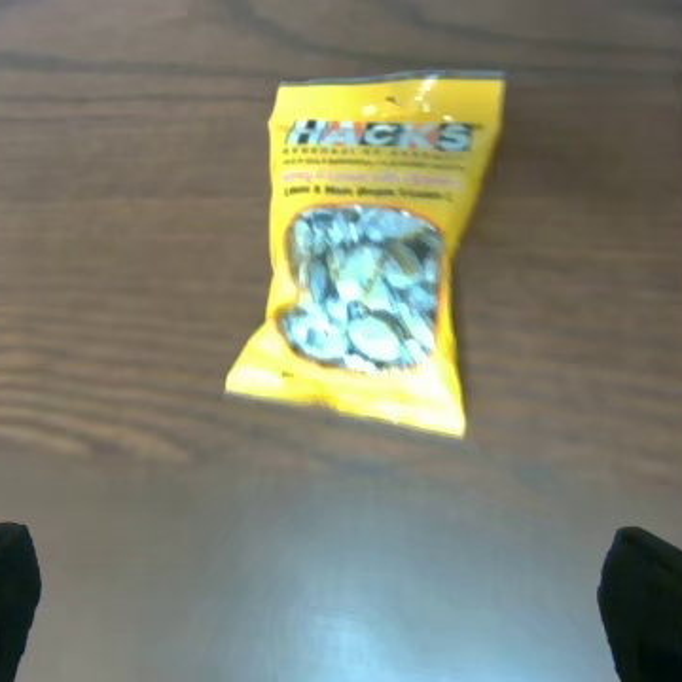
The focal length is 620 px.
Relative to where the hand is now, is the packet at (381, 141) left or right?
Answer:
To bring the tool in line with the packet at (381, 141), nudge it right.
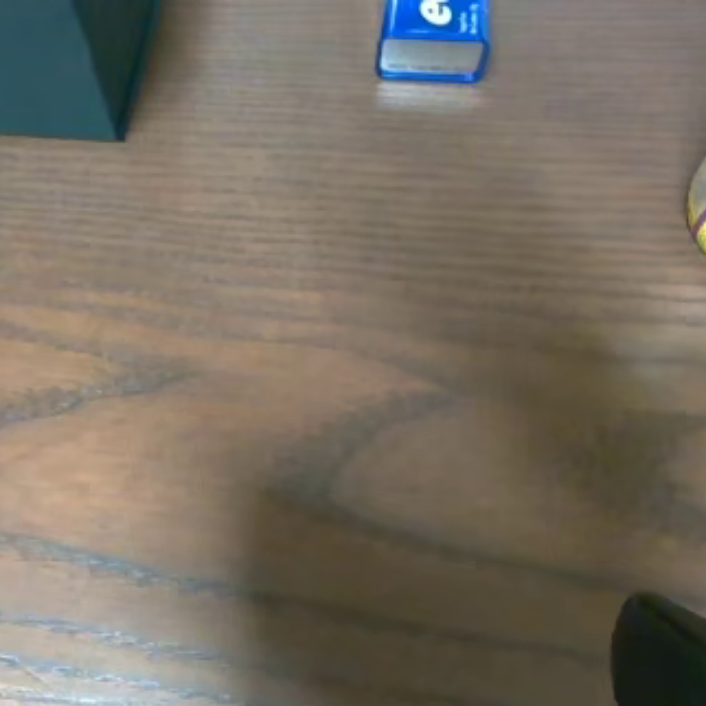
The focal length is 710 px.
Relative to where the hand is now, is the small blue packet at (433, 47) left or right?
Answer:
To bring the tool in line with the small blue packet at (433, 47), nudge it right.
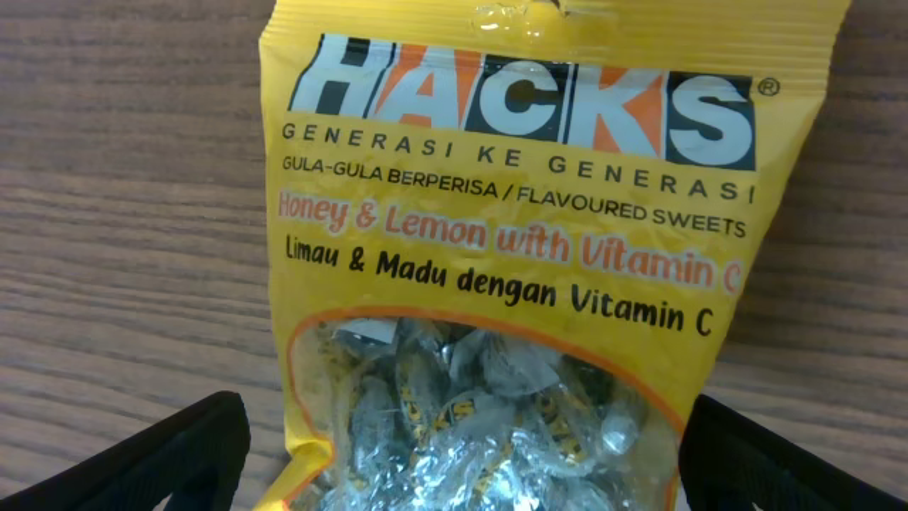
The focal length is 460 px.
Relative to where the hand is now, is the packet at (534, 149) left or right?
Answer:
To bring the tool in line with the packet at (534, 149), nudge it right.
